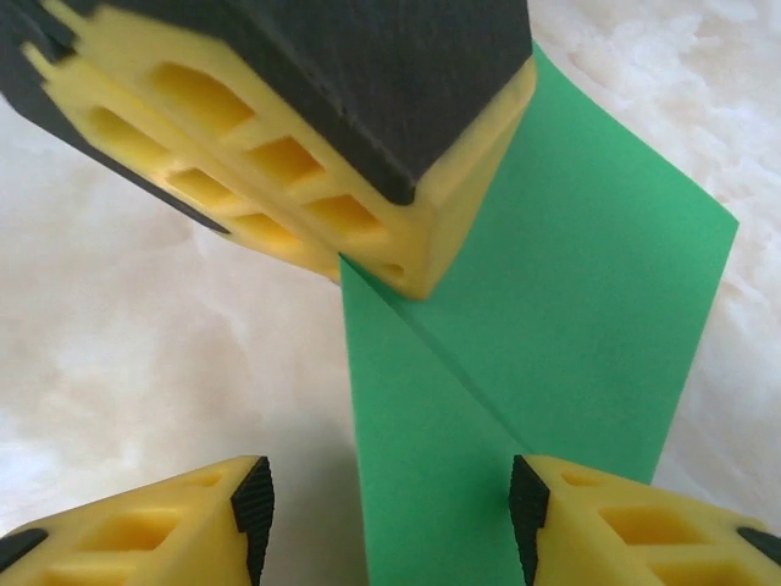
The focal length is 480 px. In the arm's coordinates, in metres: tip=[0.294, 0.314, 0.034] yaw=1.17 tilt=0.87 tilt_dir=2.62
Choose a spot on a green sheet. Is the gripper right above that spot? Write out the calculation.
Green sheet: pixel (557, 335)
Going straight down, the gripper lands at: (391, 480)
Gap right in the picture ≈ 0.045 m
Gap up in the picture ≈ 0.037 m
Picture right, in the arm's axes = (cos(yaw), sin(yaw)) = (cos(1.17), sin(1.17)) = (0.390, 0.921)
Picture up, in the arm's axes = (-sin(yaw), cos(yaw)) = (-0.921, 0.390)
Move = gap right × picture right + gap up × picture up = 0.045 × (0.390, 0.921) + 0.037 × (-0.921, 0.390) = (-0.017, 0.056) m
Goal = tip + move = (0.294, 0.314) + (-0.017, 0.056) = (0.277, 0.370) m
Distance to move = √((-0.017)² + 0.056²) = 0.059 m
Lined up (within 0.02 m)? 0.059 ≥ 0.02, so no
